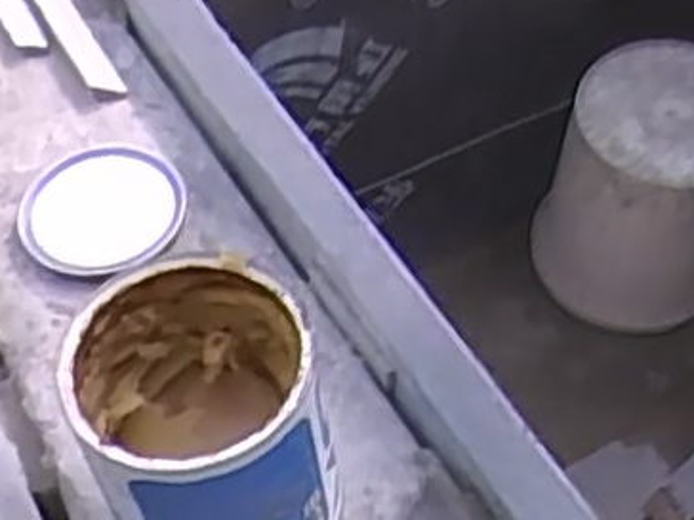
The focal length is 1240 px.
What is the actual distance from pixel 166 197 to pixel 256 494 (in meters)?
0.262

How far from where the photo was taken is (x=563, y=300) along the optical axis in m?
2.036

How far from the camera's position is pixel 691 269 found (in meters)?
1.865

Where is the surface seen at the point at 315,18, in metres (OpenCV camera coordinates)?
(-0.041, -0.311, 1.607)

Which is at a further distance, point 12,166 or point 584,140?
point 584,140

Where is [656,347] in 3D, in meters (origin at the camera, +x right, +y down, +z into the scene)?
(0.513, 0.146, 2.064)

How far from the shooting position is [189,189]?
0.704 meters

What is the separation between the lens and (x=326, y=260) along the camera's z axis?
0.637m

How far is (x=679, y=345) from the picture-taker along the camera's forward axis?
207.5cm

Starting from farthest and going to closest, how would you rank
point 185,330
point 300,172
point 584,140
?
point 584,140 > point 300,172 > point 185,330

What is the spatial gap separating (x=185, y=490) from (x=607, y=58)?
1.511 m

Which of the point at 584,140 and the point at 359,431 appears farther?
the point at 584,140

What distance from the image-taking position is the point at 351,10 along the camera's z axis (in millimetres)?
1631

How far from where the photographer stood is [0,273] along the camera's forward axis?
66.3 cm

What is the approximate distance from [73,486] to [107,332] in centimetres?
11.9

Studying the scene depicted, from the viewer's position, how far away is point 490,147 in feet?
6.640

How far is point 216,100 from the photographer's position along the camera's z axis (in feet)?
2.331

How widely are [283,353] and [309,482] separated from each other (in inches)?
2.71

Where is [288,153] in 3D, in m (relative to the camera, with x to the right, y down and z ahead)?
(-0.031, -0.057, 0.662)

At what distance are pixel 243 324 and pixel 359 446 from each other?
3.77 inches

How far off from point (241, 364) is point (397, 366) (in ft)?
0.258

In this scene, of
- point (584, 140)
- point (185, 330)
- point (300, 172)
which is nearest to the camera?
point (185, 330)

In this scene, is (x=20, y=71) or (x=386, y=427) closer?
(x=386, y=427)
